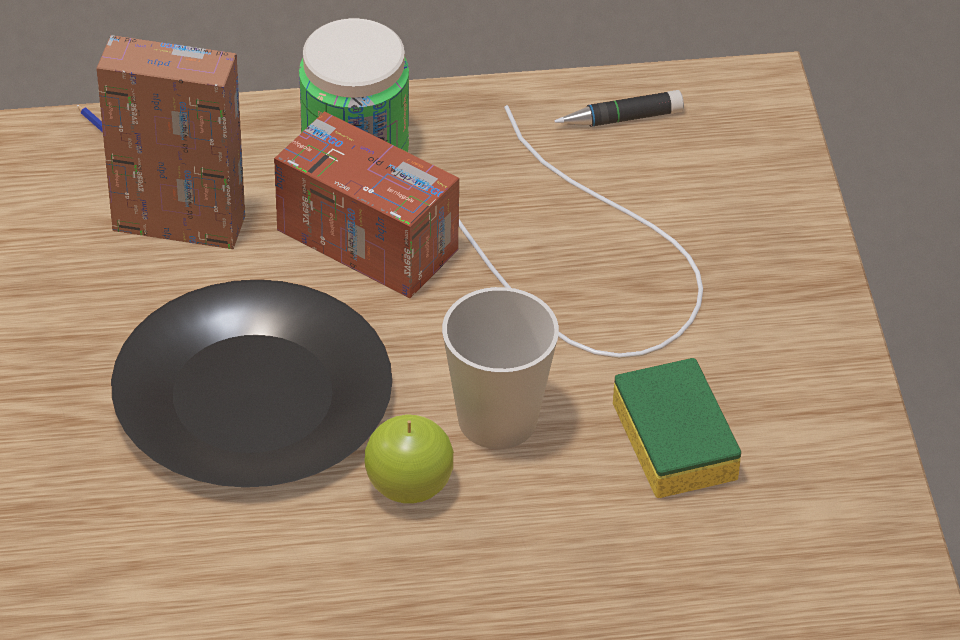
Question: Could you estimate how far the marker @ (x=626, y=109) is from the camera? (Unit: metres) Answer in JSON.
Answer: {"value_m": 2.36}

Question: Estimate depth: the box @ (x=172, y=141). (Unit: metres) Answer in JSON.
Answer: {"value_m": 2.20}

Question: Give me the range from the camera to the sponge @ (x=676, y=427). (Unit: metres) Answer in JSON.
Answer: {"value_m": 2.11}

